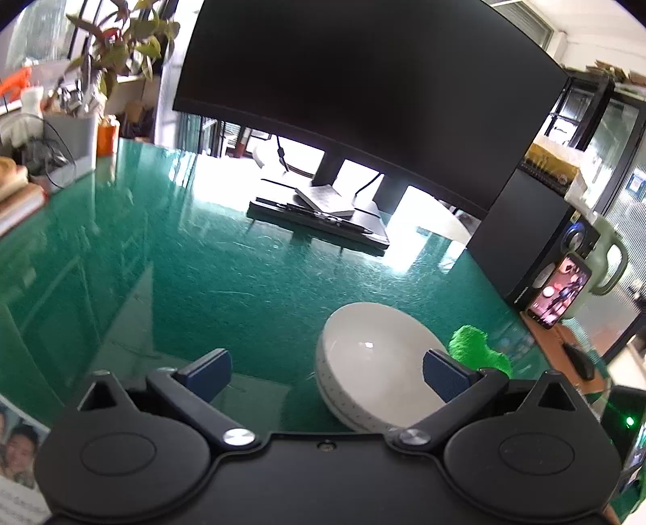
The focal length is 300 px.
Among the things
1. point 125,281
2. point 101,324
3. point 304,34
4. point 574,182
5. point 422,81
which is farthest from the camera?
point 574,182

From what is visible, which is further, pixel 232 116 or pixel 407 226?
pixel 407 226

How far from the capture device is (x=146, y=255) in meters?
0.26

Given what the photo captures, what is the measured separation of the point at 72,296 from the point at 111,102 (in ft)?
5.84

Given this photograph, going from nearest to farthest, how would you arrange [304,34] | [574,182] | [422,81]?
[304,34] < [422,81] < [574,182]

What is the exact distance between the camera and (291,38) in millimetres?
292

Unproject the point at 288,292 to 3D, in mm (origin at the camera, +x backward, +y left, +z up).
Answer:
(-302, 40, -14)

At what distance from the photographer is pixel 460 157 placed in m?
0.40

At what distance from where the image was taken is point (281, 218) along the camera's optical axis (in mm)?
417

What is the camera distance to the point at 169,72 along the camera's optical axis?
132.2 centimetres

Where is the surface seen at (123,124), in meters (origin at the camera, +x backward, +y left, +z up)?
(-1.306, 1.223, 0.923)

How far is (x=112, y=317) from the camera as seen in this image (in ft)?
0.63

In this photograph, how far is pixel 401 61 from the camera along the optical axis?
31.5 cm

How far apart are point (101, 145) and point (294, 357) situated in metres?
0.48

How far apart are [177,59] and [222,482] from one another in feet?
7.16

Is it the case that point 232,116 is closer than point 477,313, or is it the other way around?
point 232,116

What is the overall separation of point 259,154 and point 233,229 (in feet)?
1.82

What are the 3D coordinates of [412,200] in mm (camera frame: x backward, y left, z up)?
(-926, -274, 255)

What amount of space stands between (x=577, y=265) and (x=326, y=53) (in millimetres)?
549

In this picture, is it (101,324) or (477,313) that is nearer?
(101,324)

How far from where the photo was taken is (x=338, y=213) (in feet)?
1.52

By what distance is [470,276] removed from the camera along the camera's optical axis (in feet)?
1.73

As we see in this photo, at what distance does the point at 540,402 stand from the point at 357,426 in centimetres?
12.7
